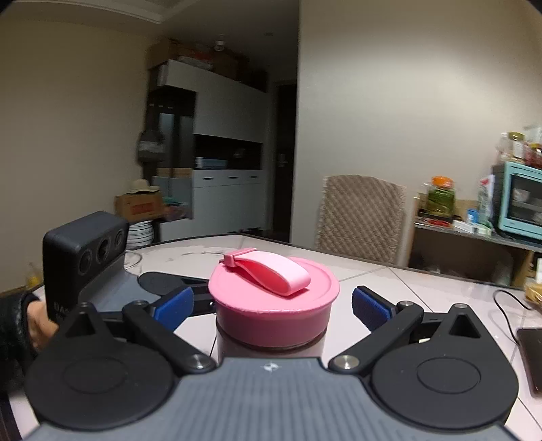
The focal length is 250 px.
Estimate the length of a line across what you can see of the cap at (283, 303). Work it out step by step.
Real span ~ 7.8 cm
Endpoints: (208, 288), (330, 313)
Span in the image = sqrt((330 - 208)**2 + (313 - 288)**2) = 125 px
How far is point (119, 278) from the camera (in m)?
0.181
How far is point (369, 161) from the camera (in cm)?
123.2
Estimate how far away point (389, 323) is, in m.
0.075
